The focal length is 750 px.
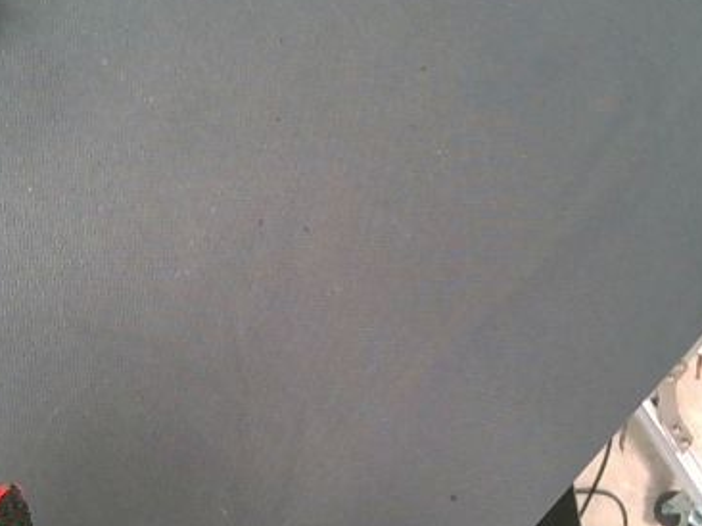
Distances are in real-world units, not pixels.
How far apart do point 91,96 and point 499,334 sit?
0.432ft

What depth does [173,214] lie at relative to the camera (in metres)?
0.19

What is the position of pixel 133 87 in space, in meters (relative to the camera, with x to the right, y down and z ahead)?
(-0.054, -0.043, 0.187)

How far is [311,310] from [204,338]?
0.03 m

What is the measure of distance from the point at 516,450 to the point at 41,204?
5.94 inches

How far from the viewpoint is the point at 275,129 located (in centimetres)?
20.2

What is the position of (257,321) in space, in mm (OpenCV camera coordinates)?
(-24, 15, 194)

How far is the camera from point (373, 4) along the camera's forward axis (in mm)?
219

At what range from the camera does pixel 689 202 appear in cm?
26.6

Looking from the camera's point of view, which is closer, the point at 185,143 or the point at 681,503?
the point at 185,143

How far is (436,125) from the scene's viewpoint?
0.736 ft

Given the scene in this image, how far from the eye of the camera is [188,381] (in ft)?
0.60

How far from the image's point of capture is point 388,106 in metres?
0.22

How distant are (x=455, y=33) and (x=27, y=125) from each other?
0.12 meters

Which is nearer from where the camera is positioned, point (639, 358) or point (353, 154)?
point (353, 154)

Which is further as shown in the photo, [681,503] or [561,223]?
[681,503]

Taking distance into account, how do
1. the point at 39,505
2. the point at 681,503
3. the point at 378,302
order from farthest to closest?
1. the point at 681,503
2. the point at 378,302
3. the point at 39,505

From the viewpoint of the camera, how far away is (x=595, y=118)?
25.1 centimetres

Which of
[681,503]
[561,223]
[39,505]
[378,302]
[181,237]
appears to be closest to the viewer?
[39,505]

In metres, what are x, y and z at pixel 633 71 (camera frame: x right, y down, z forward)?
(0.093, -0.063, 0.260)

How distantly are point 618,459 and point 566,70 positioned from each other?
4.157ft

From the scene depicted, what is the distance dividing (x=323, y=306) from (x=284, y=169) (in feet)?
0.12

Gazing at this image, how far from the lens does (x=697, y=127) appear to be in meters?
0.27
